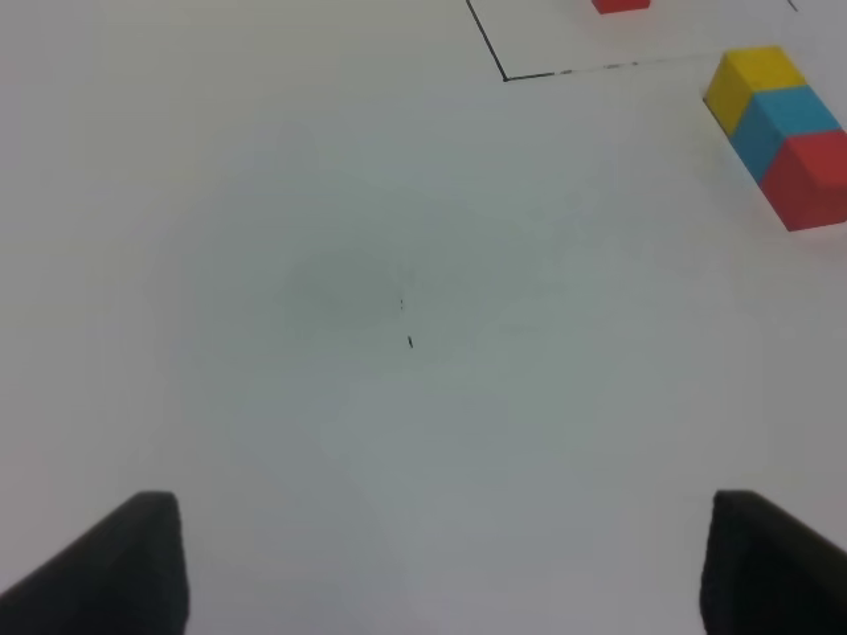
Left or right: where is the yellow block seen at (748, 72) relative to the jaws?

right

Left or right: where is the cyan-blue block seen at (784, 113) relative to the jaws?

right

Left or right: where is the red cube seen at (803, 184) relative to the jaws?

right

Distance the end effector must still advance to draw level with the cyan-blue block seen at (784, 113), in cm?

roughly 37.5 cm

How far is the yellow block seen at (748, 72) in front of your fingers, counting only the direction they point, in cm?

roughly 40.6 cm

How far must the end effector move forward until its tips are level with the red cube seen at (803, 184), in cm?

roughly 34.1 cm

